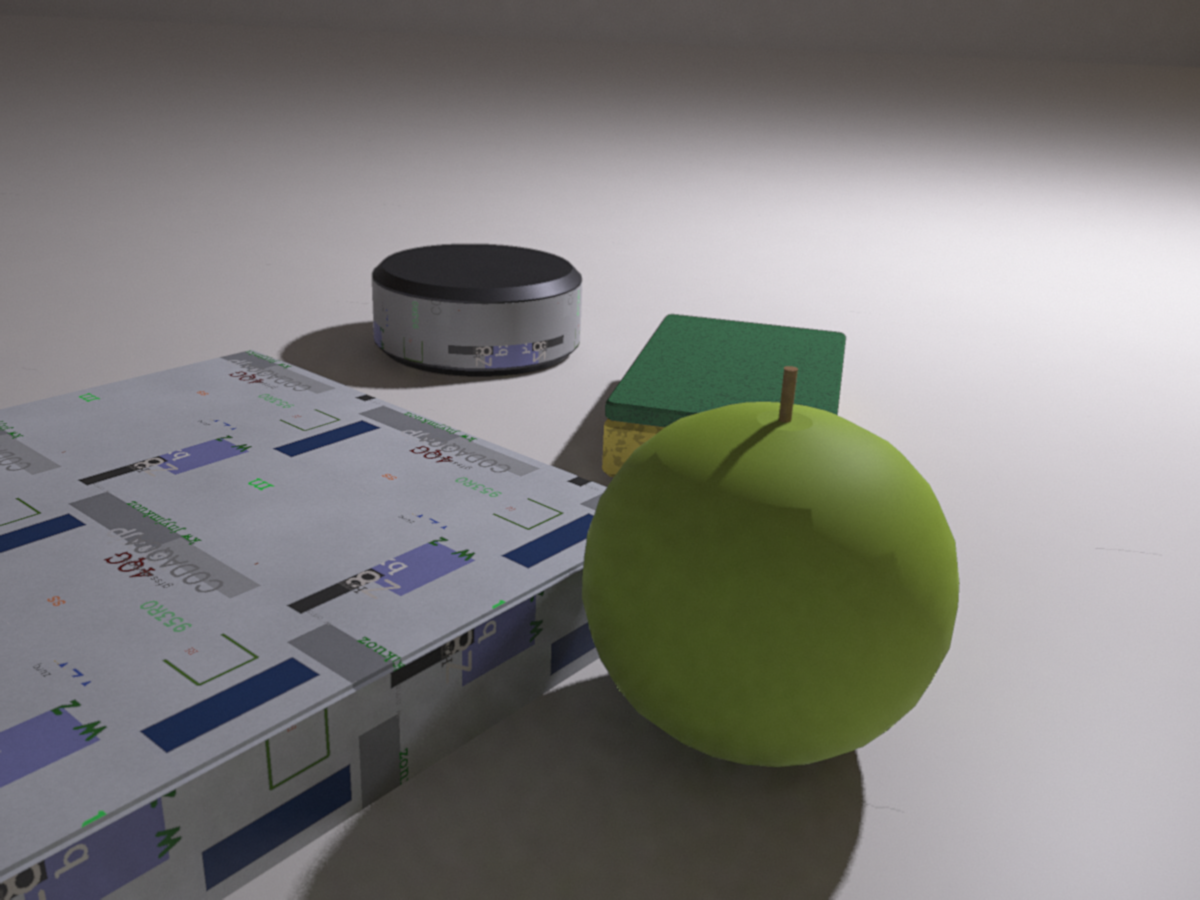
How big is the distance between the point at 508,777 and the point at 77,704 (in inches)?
3.05

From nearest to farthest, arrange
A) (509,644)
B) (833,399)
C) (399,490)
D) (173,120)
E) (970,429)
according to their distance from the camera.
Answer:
(509,644) → (399,490) → (833,399) → (970,429) → (173,120)

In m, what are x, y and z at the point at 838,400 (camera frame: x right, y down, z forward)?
(0.075, -0.016, 0.342)

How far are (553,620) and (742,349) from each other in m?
0.181

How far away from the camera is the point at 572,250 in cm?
63.2

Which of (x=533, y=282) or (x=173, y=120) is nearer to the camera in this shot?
(x=533, y=282)

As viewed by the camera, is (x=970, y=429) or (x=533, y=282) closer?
(x=970, y=429)

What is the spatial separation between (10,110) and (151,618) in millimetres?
1102

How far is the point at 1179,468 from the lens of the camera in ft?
1.207

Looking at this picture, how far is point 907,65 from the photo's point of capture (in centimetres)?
270.8

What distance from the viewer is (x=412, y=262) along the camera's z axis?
1.445 ft

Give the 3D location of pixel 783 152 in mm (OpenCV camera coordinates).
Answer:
(181, -293, 1075)

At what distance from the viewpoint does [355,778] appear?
0.196m

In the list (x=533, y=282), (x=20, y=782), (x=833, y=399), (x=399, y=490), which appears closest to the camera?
(x=20, y=782)

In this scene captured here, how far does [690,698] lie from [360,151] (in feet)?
2.796

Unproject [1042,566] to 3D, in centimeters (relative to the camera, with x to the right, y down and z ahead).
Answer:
(12.1, 3.2, 29.9)

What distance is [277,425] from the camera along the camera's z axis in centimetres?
29.6

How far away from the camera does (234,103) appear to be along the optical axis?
125.6 cm

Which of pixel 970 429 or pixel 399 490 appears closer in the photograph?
pixel 399 490

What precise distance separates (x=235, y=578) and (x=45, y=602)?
0.114 feet

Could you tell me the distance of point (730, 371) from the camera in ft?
1.188

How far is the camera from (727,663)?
0.184 meters

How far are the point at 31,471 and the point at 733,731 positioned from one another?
0.181m
